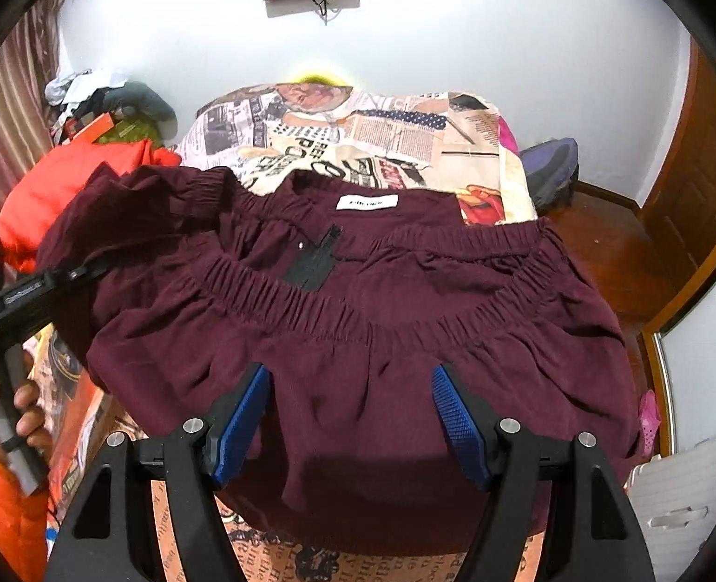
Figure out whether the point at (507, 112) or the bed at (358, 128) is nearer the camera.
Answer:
the bed at (358, 128)
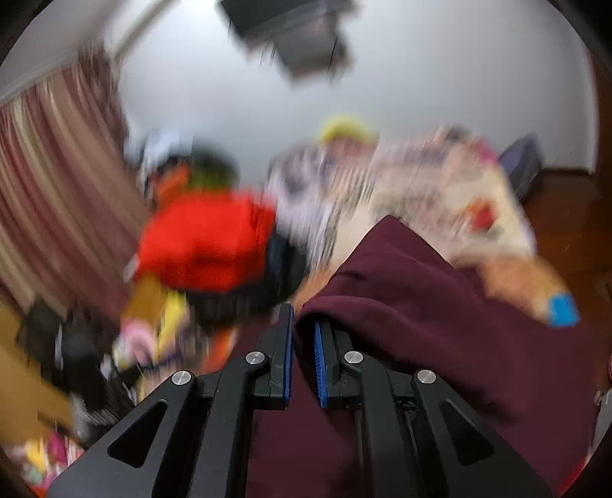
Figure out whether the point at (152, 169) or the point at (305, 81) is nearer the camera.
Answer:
the point at (305, 81)
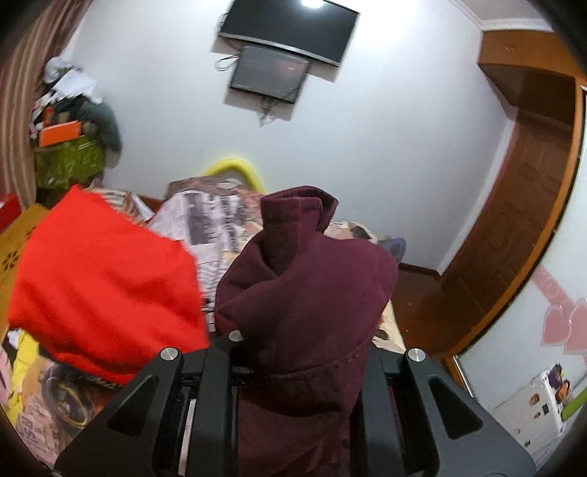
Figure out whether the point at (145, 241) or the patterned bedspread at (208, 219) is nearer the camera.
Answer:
the point at (145, 241)
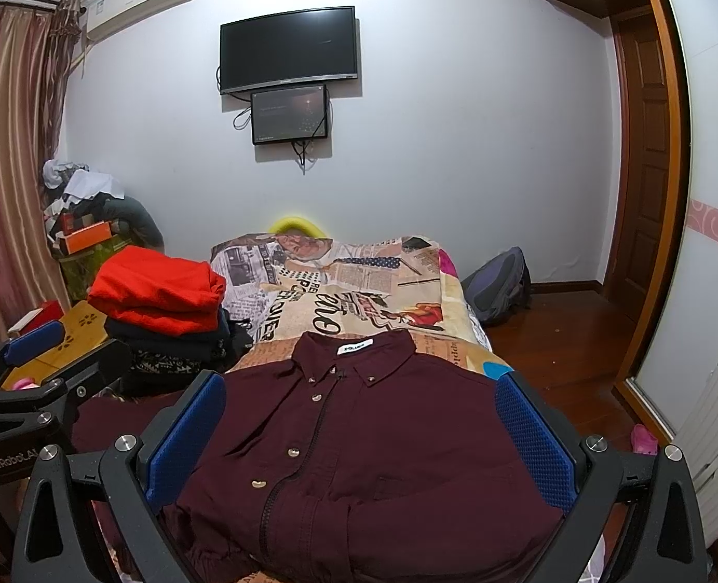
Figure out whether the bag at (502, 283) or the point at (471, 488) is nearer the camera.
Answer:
the point at (471, 488)
